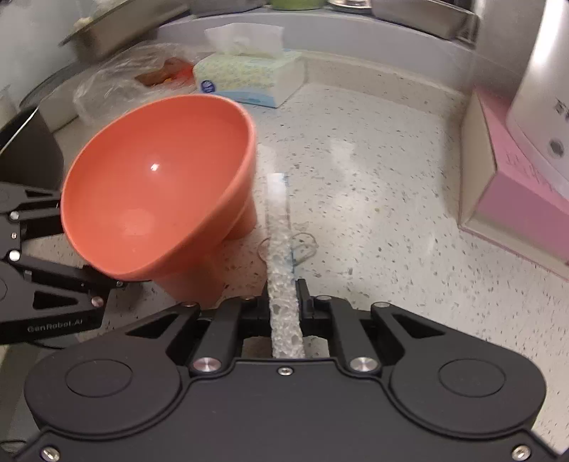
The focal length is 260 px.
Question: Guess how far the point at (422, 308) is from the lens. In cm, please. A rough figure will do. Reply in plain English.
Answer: The point at (422, 308) sits 16cm from the camera.

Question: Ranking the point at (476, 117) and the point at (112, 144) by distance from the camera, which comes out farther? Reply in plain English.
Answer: In terms of distance to the camera, between the point at (476, 117) and the point at (112, 144) the larger belongs to the point at (476, 117).

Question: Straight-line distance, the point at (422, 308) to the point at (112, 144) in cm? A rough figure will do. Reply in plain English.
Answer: The segment joining the point at (422, 308) and the point at (112, 144) has a length of 26cm.

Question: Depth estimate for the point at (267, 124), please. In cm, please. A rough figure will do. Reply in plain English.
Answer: From the look of it, the point at (267, 124) is 29cm from the camera.

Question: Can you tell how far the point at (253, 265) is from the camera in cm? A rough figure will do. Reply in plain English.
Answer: The image puts the point at (253, 265) at a depth of 19cm.

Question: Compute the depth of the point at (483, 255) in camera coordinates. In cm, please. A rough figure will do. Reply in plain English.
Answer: The point at (483, 255) appears at a camera distance of 18cm.

